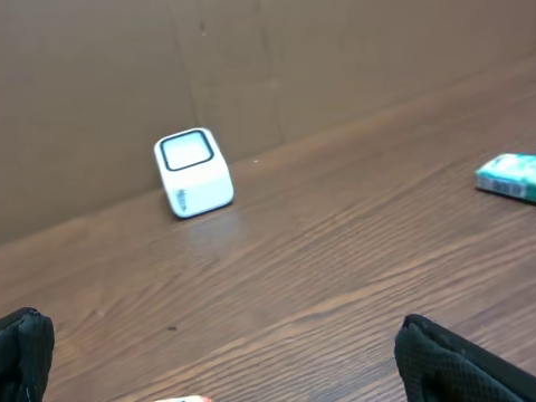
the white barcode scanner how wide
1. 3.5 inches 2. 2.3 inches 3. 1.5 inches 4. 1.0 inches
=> 1.
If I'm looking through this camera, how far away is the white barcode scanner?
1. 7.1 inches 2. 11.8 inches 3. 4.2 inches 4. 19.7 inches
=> 4.
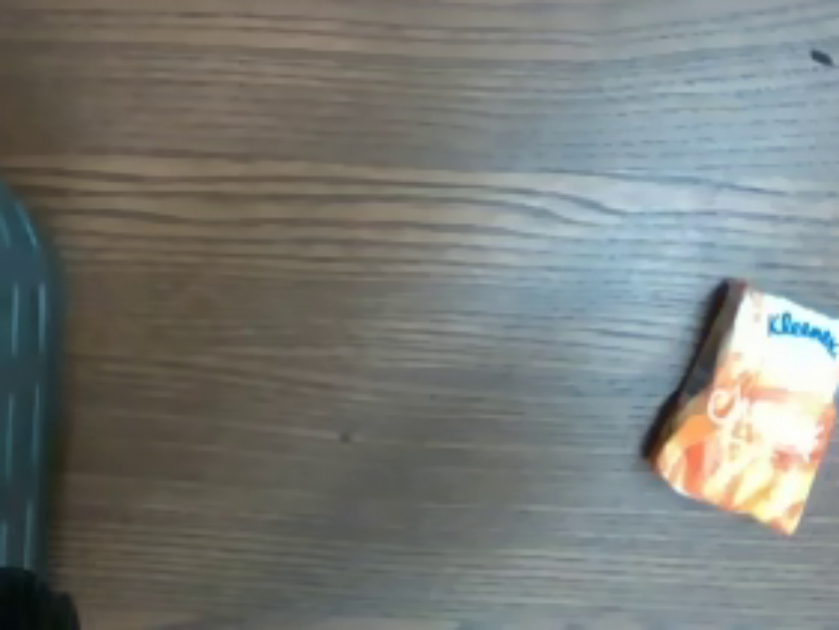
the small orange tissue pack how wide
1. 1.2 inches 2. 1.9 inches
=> 2.
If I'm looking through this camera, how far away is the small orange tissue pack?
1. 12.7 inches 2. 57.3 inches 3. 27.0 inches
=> 1.
